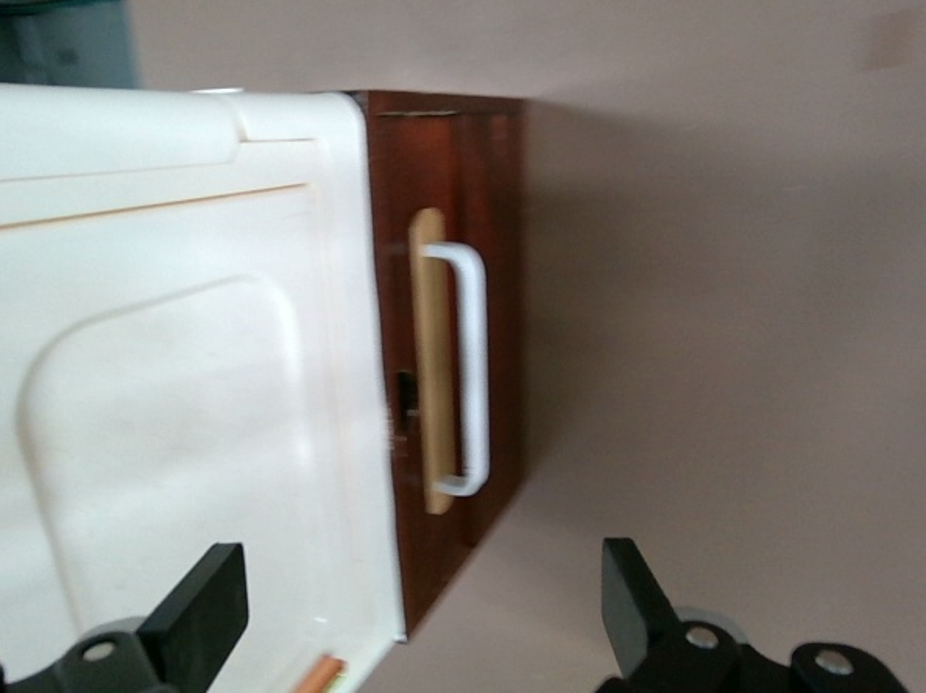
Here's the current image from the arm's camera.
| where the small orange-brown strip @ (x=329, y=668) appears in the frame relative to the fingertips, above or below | below |
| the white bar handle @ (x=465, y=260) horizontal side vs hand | right |
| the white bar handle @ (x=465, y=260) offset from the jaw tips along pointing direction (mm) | 197 |
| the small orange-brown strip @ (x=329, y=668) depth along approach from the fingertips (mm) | 140 |
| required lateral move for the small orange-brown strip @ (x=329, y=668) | left |
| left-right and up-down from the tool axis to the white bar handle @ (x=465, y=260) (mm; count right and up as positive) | (14, 59) |
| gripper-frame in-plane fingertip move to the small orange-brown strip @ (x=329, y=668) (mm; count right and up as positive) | (-61, -159) |
